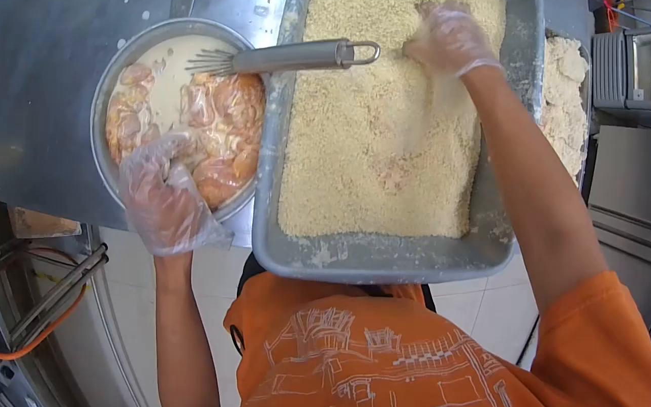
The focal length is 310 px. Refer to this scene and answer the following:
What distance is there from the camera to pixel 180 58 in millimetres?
313

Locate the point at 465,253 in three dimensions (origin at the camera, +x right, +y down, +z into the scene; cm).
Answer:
(19.0, 7.3, 39.6)

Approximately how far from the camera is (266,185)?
0.309 metres

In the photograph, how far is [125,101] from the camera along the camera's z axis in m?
0.299

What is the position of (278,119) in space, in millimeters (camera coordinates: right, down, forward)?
(-47, -81, 295)

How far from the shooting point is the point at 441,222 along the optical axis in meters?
0.452

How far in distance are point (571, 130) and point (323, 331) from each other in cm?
56.5

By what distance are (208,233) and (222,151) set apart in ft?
0.305

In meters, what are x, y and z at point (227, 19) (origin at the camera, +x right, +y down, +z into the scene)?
(-0.156, -0.268, 0.390)

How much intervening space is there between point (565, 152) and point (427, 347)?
480 mm

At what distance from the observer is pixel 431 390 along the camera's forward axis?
0.195 metres

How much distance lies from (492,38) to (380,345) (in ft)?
1.439

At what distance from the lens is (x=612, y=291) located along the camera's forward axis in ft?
0.457

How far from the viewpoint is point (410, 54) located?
0.385 m

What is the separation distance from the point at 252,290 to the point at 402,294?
0.818 ft

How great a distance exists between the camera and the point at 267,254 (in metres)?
0.328

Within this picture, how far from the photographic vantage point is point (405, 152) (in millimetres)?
432

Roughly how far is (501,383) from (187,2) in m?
0.587
